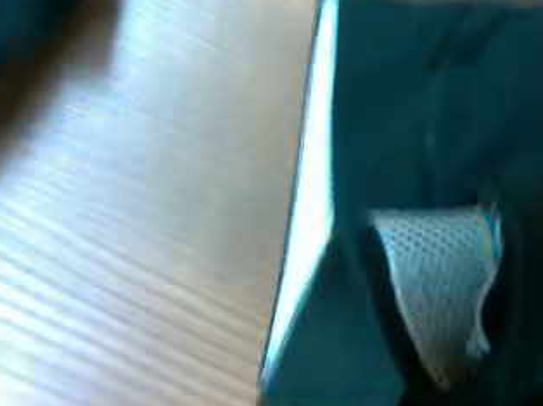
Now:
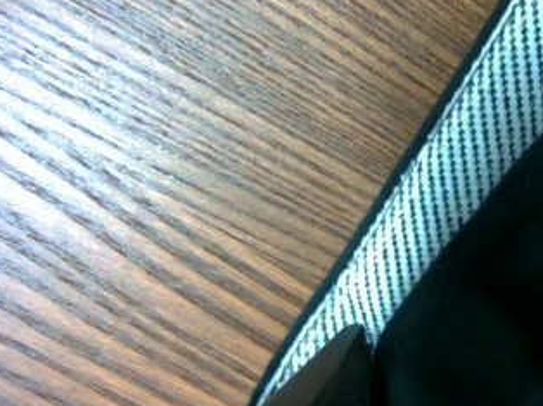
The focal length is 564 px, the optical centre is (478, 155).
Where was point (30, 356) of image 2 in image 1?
[38, 320]
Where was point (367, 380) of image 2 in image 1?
on the gripper
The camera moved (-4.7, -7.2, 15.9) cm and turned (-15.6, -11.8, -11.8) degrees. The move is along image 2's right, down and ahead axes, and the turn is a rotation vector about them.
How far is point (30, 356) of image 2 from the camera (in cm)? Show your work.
In image 1: (38, 320)
Lens distortion: too large to triangulate
Estimated depth ~ 10.7 cm
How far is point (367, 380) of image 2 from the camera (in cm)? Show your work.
In image 1: it moves with the camera, so can't triangulate
Estimated depth ~ 9.2 cm
